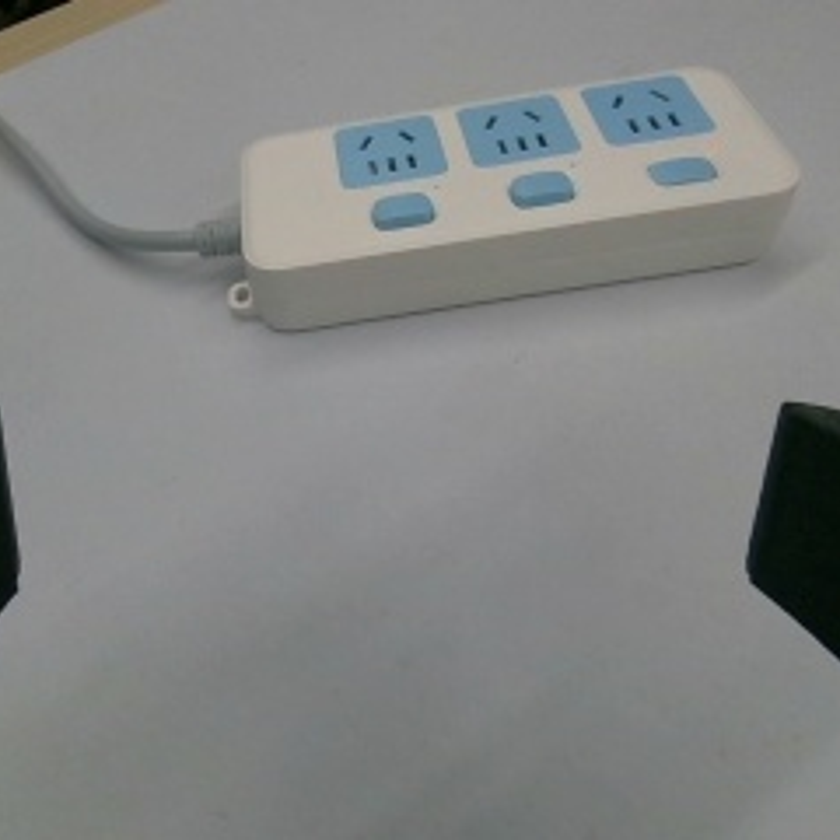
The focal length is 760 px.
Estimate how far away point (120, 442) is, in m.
0.23
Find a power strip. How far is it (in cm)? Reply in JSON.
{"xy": [607, 183], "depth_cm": 22.9}
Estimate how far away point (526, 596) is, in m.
0.18
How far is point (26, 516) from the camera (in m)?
0.22
